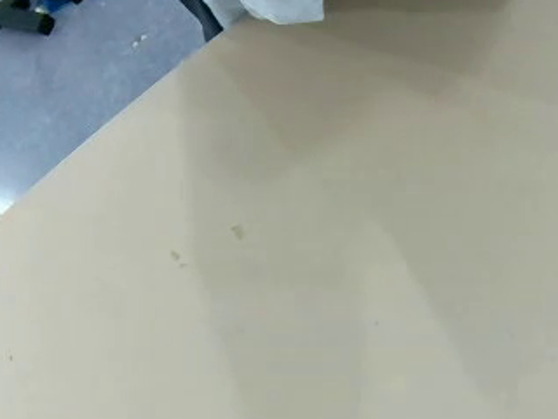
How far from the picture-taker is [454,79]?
1.666 feet

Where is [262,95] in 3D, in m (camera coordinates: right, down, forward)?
(-0.014, -0.102, 0.556)

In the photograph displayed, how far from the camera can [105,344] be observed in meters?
0.516

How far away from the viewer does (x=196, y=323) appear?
49.8cm

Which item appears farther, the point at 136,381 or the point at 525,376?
the point at 136,381

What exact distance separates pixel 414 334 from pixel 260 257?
0.449 ft

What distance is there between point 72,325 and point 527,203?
396mm

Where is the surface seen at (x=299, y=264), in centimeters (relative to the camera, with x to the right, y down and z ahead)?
(1.6, 4.3, 49.0)

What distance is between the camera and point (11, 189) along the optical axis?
5.907 feet

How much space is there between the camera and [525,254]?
0.440 meters

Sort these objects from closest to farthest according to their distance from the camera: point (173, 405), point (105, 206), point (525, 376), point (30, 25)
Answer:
point (525, 376), point (173, 405), point (105, 206), point (30, 25)

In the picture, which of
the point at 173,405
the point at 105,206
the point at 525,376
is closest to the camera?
the point at 525,376

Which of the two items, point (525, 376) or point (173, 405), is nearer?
point (525, 376)

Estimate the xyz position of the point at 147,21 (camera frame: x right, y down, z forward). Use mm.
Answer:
(-401, -590, 1876)

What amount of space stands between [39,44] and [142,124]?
1646 mm

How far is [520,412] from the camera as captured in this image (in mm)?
401

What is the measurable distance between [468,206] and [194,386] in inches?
10.04

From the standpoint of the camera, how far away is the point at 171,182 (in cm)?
55.3

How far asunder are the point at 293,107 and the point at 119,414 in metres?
0.299

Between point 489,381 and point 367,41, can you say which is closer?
point 489,381

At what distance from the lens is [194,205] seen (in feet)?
1.763

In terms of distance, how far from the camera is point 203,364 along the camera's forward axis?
48.4 cm

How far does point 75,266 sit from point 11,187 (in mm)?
1405
